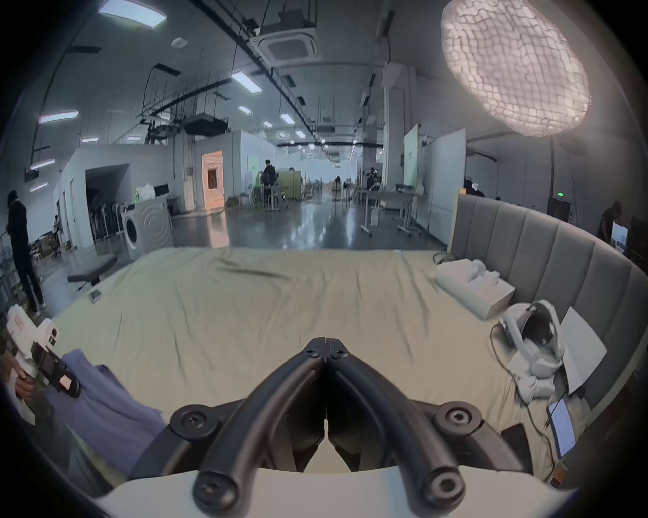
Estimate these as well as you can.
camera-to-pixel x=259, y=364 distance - 362 millimeters
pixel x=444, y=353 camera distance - 373 millimeters
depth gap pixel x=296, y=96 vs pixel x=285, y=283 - 4768 millimeters
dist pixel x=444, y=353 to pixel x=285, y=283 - 559 millimeters
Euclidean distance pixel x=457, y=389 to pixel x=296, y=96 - 8287 millimeters
